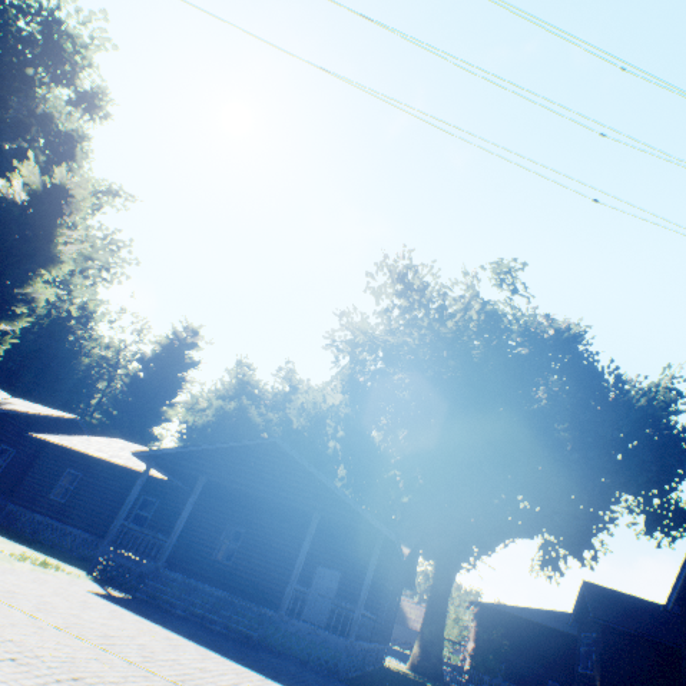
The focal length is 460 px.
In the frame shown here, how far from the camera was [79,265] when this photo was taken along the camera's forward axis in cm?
3933

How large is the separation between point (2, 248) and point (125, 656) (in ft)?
50.3

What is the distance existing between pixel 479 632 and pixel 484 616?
60.8 inches

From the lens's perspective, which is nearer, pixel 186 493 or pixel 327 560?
pixel 327 560

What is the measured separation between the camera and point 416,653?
30743 millimetres

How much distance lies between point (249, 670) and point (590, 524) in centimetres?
3513

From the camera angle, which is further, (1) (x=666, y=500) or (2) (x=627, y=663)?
(1) (x=666, y=500)

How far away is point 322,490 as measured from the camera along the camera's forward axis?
17489 mm

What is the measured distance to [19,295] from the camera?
59.1 ft

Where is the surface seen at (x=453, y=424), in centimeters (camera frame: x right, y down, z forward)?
(884, 655, 3571)

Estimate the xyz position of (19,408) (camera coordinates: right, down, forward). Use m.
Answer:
(-18.00, 3.76, 26.63)

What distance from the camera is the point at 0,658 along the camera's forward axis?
5603 millimetres

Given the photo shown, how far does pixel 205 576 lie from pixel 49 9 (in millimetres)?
46462

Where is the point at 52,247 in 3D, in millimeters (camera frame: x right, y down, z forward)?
(-11453, -3754, 18912)

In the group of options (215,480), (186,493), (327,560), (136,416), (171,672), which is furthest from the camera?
(136,416)

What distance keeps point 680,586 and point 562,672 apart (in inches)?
1342

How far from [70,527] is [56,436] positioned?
19.1 ft

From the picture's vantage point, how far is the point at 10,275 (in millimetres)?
17810

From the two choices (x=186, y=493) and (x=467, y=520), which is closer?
(x=186, y=493)

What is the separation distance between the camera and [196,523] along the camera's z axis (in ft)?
74.5

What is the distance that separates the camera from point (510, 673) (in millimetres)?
42223

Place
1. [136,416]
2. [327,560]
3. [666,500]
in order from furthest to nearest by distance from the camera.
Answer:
[136,416], [666,500], [327,560]

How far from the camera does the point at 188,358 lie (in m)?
55.7
